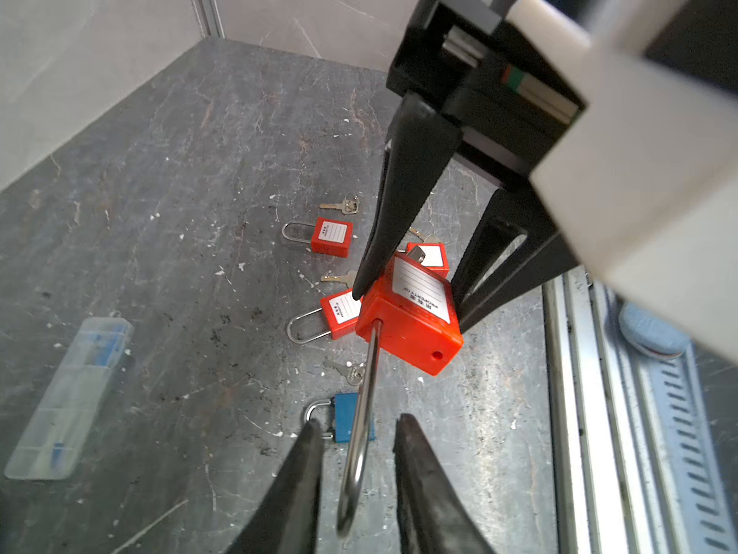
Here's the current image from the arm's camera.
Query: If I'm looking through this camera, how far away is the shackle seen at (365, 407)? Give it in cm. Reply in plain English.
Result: The shackle seen at (365, 407) has a depth from the camera of 8.9 cm.
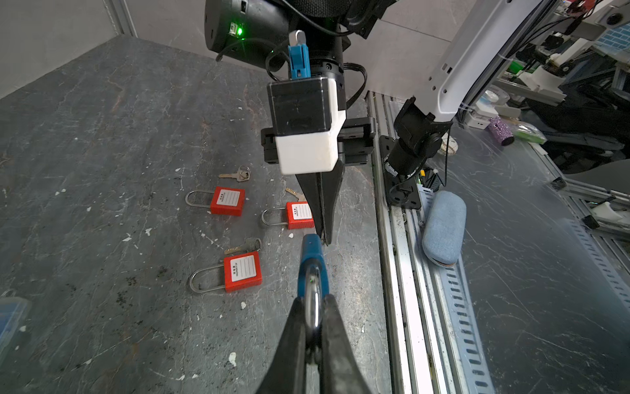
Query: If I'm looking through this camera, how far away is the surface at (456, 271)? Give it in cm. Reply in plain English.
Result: The surface at (456, 271) has a depth from the camera of 37.7 cm.
